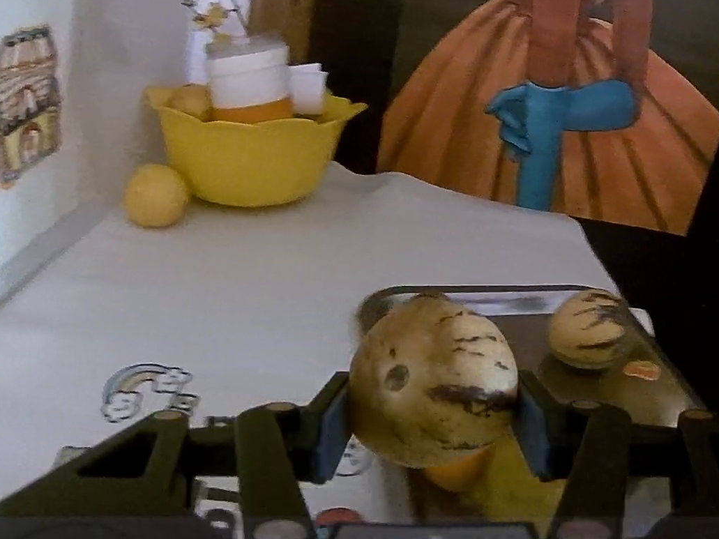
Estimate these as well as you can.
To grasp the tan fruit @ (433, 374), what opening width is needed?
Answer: 4.7 centimeters.
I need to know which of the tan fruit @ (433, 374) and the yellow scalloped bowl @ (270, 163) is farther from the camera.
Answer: The yellow scalloped bowl.
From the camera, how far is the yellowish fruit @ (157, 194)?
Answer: 39.5 centimeters.
